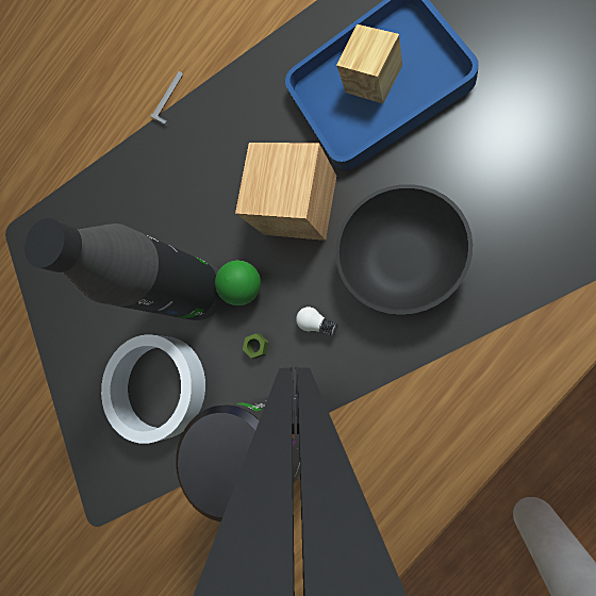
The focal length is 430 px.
Prompt: how far the block at 287,189 from the ball at 237,282
(Unit: millimeters) Roughly is fine. Tell me briefly.
Response: Just about 87 millimetres.

Prompt: Could you tell me how far apart pixel 437,592 and the can at 220,453 really are, in millimeters? Roughly is fine. Answer in a sentence.
Response: It's about 1069 millimetres.

Prompt: How far away from the viewer does pixel 0,341 sit, in millimeters? Roughly is fine. Answer in a sentence.
Response: The camera is 480 millimetres from pixel 0,341.

Prompt: If I drew a straight line from the nut at 249,346 to the bulb at 315,321, how long would it be, in millimeters? Roughly is fine. Tell me briefly.
Response: About 69 millimetres.

Prompt: The can at 220,453: more than 140 millimetres from the lens or not? Return a boolean.
Response: True

